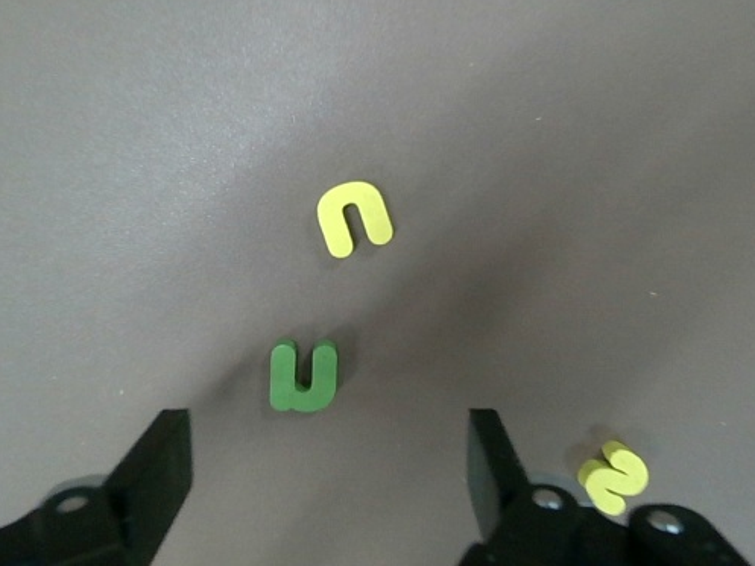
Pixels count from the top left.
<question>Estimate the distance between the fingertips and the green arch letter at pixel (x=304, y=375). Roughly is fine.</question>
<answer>51 millimeters</answer>
